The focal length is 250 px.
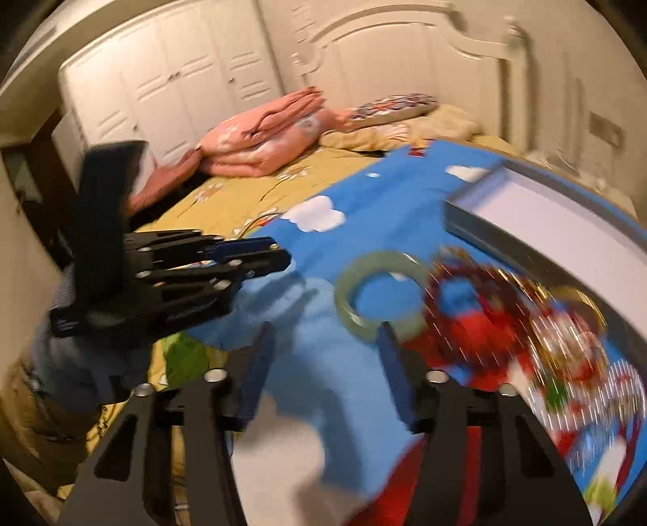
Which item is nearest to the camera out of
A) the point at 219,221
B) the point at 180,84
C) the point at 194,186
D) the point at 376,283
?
the point at 376,283

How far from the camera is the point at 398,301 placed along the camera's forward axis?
0.18 m

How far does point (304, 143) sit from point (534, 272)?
3.396 ft

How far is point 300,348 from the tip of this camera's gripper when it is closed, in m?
0.05

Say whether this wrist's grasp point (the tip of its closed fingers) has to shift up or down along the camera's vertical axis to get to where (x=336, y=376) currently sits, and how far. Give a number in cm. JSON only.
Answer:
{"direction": "down", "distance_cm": 3.4}

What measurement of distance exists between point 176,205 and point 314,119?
2.499 feet

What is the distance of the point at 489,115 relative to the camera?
0.72 m

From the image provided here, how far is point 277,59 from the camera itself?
1570 mm

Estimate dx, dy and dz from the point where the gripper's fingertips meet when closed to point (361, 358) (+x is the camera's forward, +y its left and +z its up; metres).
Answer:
(0.027, -0.023, -0.024)

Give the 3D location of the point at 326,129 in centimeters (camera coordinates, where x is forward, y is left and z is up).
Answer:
(104.7, -0.7, 64.9)

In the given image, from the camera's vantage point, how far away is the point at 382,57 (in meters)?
0.91

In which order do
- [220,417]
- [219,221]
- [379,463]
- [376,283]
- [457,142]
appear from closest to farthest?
1. [220,417]
2. [379,463]
3. [376,283]
4. [457,142]
5. [219,221]

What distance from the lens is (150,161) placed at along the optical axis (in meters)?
1.49

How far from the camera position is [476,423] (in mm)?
61

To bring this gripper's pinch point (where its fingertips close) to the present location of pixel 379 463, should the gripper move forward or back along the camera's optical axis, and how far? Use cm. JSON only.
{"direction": "back", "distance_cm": 2.5}

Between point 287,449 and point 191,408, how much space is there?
9.4 cm

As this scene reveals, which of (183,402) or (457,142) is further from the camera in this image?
(457,142)

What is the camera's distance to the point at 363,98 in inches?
47.52

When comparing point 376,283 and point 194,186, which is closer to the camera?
point 376,283

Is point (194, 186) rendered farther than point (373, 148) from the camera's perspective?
Yes

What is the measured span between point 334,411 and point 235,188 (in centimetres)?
96.3

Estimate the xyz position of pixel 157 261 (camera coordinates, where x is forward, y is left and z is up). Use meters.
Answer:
(0.158, 0.127, 0.004)

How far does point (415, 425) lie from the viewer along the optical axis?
0.205ft

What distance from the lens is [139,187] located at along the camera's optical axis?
4.997 ft

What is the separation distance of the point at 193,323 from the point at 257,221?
1.848 ft

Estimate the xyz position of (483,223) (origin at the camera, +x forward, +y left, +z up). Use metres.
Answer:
(0.174, -0.130, 0.036)

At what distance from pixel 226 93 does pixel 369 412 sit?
2254 mm
